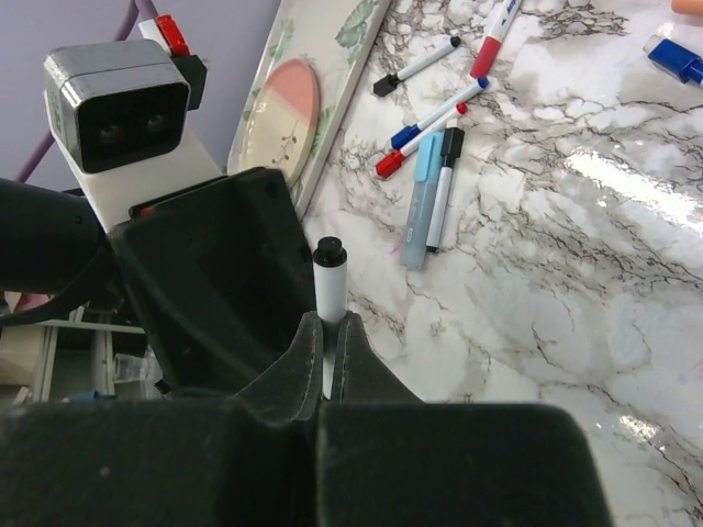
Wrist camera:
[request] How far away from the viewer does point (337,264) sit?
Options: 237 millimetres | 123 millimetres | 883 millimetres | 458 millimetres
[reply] 123 millimetres
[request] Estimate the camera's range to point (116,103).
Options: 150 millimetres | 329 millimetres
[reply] 150 millimetres
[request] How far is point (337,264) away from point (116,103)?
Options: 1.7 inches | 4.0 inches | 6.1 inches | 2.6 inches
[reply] 4.0 inches
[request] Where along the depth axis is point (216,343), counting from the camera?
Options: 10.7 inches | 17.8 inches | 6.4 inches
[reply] 6.4 inches
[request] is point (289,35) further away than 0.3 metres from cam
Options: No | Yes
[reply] Yes
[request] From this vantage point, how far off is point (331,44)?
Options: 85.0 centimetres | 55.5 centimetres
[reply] 55.5 centimetres
